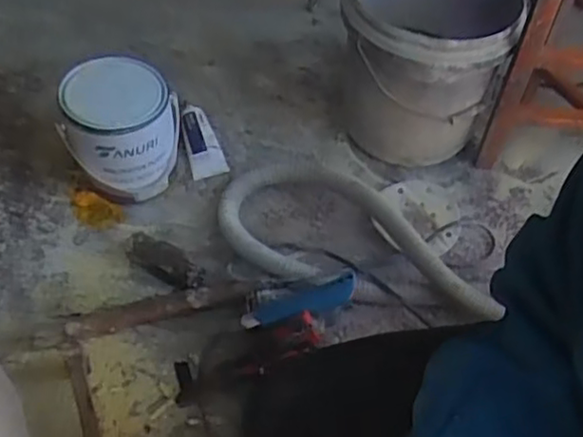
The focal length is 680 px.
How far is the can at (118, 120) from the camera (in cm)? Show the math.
Endpoints: (119, 55), (120, 199)
True span ≈ 21.1 cm
Span in the image = sqrt((120 - 119)^2 + (199 - 55)^2) = 144 px
Depth = focal length * true span / span in the image = 680 * 21.1 / 144 = 99.6 cm
